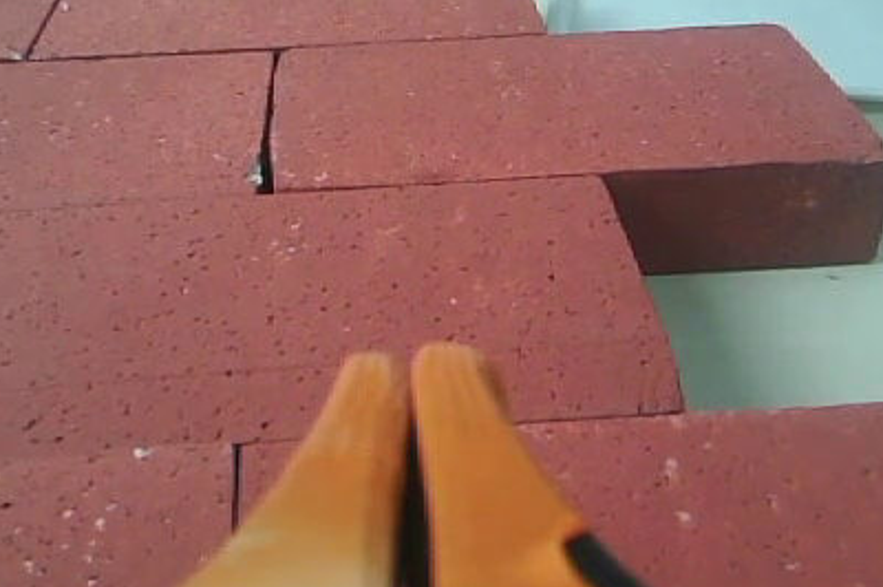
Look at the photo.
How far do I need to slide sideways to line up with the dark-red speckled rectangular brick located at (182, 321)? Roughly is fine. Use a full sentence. Relative to the jaws, the side-to-side position of the dark-red speckled rectangular brick located at (182, 321) is 7cm to the left.
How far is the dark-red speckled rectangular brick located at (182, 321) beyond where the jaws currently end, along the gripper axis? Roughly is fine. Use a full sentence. Looking down the gripper's axis, the fingertips are behind the dark-red speckled rectangular brick located at (182, 321) by 20cm.
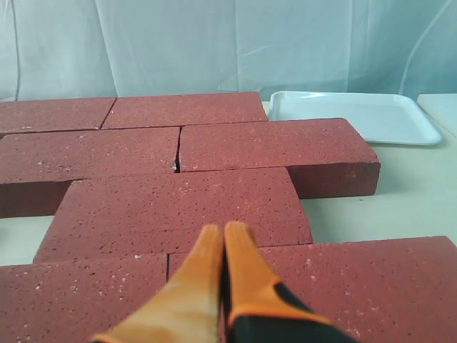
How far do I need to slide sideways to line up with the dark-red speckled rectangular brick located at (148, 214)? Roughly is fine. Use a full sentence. Relative to the jaws, the side-to-side position of the dark-red speckled rectangular brick located at (148, 214) is 7cm to the left.
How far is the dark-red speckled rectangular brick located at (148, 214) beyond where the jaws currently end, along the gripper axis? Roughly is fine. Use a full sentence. Looking down the gripper's axis, the fingertips are behind the dark-red speckled rectangular brick located at (148, 214) by 20cm.
